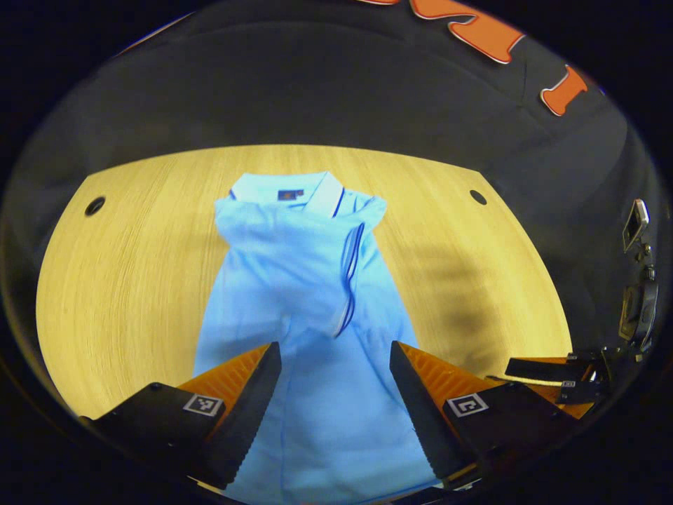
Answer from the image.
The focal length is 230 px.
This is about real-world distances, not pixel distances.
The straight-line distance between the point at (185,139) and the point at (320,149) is 11 in.
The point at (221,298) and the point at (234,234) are 4 in apart.
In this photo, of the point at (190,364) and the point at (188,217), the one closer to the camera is the point at (190,364).
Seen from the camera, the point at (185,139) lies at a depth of 12 in.
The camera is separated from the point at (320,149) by 17 in.
